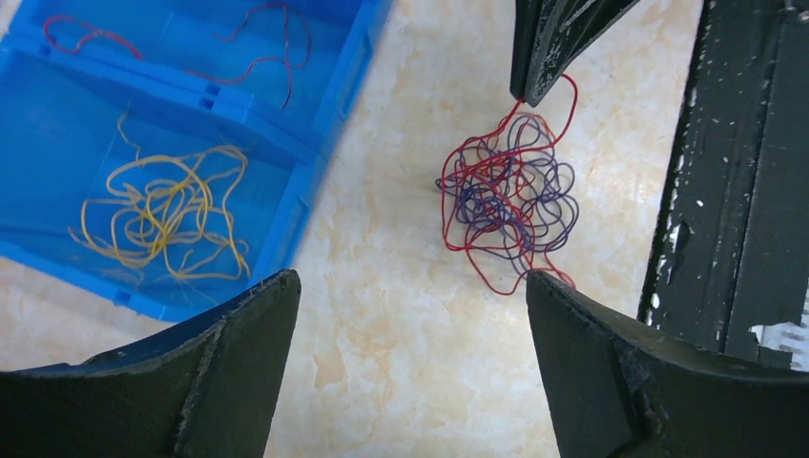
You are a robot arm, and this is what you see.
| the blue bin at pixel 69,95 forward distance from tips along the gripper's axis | 22.1 cm |
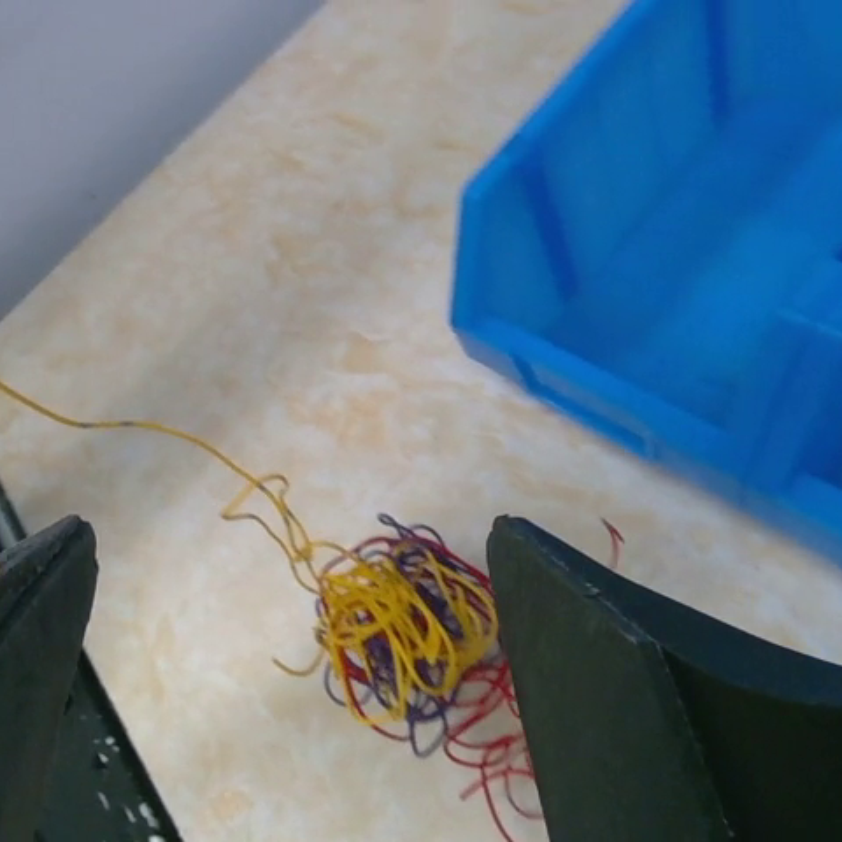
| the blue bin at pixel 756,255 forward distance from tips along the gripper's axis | 22.7 cm |
